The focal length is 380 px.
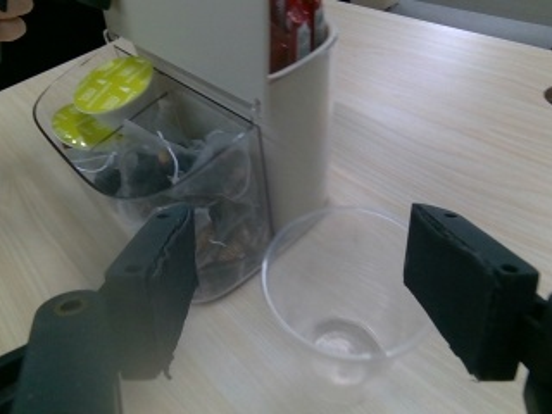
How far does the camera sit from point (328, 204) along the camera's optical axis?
300 mm

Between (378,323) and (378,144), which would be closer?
(378,323)

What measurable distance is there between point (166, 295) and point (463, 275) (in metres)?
0.061

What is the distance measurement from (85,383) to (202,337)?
7.75 inches

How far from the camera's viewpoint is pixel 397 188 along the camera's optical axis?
304 millimetres

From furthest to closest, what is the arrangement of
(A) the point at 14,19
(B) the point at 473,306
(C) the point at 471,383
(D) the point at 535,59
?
(D) the point at 535,59, (A) the point at 14,19, (C) the point at 471,383, (B) the point at 473,306

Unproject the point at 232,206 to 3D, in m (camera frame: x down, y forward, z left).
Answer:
(-0.001, 0.206, 0.024)

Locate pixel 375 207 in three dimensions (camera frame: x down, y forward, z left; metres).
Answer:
(0.001, 0.293, -0.077)

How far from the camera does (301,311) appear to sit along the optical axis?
0.698 ft

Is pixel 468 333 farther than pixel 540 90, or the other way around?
pixel 540 90

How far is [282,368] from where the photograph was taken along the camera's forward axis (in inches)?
8.60

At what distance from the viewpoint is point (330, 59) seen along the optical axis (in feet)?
0.659

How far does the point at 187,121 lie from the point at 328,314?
0.153 metres

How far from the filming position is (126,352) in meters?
0.072

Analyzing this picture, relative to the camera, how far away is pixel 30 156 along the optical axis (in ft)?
1.263

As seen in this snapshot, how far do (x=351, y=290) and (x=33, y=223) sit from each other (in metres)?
0.275

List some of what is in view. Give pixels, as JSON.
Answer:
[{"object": "clear plastic cup", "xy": [338, 292]}]

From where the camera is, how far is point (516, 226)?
26.9 centimetres
